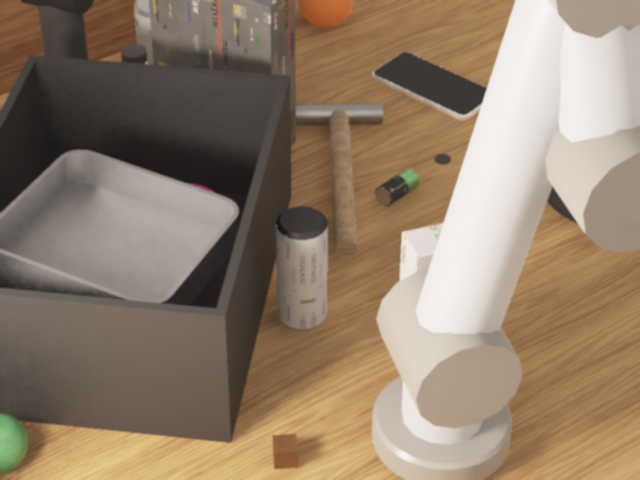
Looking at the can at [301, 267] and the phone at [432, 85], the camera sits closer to the can.
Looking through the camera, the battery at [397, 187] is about 1.78 m away.
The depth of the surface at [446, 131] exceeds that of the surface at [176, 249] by 0.33 m.
